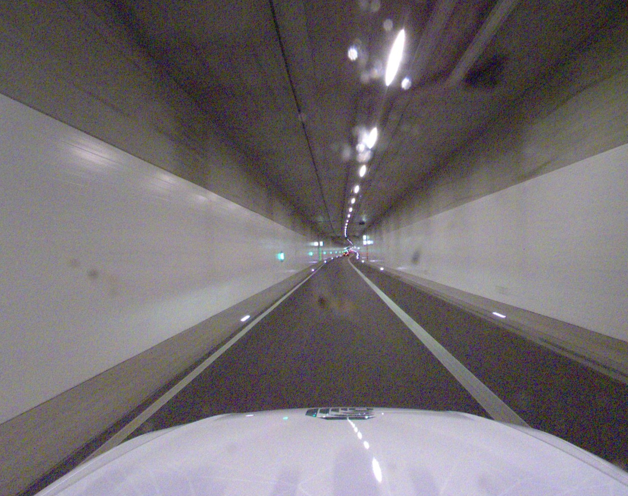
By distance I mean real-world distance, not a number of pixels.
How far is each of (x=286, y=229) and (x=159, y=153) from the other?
1764 cm

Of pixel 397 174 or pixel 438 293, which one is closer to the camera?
pixel 438 293

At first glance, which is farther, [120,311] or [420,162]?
[420,162]

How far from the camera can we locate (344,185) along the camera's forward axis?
22268 millimetres

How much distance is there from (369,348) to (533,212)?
18.0 feet

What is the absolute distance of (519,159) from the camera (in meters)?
9.78

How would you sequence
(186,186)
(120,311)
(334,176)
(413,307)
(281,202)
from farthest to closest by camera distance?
(281,202), (334,176), (413,307), (186,186), (120,311)

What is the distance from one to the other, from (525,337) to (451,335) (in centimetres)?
121

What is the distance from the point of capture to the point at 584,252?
725cm

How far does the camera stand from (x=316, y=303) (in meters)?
12.1

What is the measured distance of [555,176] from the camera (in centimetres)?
816

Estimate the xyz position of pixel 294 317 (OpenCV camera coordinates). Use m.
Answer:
(-0.43, 1.58, 9.59)

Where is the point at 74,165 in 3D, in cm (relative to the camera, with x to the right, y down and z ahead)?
(-284, -97, 510)

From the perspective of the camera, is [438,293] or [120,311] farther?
[438,293]

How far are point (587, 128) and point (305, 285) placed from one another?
13.2 metres

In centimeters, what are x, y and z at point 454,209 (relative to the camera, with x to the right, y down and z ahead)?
(532, -145, 1536)

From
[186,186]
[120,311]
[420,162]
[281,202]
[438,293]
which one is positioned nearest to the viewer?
[120,311]

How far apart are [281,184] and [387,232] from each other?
17609mm

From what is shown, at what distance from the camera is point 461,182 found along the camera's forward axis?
14.4 m

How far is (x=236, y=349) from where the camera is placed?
21.2ft

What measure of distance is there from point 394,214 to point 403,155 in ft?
55.5

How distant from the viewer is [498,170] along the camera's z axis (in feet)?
36.1

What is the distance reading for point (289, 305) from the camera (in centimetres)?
1175
